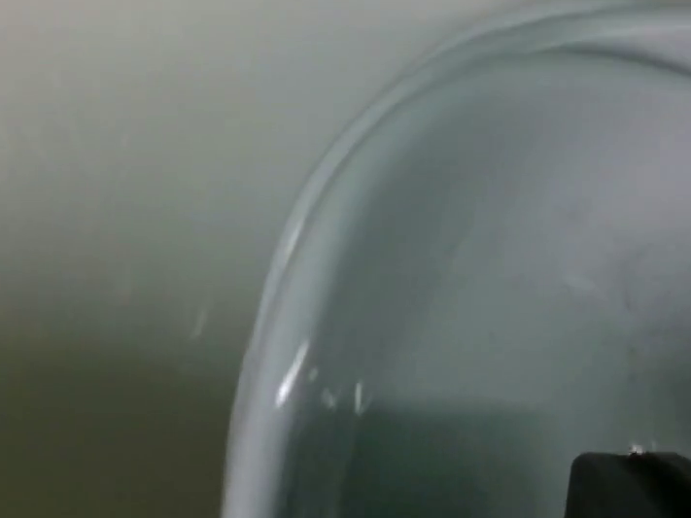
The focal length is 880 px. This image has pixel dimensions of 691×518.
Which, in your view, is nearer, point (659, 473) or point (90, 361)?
point (659, 473)

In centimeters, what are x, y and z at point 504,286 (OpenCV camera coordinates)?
(2.5, 0.4, 13.9)

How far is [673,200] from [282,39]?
0.066 m

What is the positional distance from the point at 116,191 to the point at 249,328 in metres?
0.030

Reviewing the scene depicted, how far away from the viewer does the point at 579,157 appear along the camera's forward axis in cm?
13.6

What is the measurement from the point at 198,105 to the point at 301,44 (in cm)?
1.9

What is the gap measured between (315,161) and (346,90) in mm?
13

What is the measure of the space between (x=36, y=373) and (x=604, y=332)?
89 mm

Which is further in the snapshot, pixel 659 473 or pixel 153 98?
pixel 153 98

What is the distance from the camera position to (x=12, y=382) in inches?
5.18

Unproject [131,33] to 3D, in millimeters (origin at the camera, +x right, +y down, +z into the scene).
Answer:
(-33, -35, 137)

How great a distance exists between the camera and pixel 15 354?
0.432 feet

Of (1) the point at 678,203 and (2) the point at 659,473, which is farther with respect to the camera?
(1) the point at 678,203

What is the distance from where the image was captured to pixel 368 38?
145 millimetres

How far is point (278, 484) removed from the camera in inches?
5.06

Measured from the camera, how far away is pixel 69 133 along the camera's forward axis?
0.446 feet

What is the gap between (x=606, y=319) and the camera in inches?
5.60

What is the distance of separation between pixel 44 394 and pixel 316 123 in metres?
0.060

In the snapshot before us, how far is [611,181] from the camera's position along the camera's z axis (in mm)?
137

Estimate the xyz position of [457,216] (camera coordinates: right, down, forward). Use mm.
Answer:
(17, -6, 134)

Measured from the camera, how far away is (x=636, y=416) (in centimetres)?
14.3
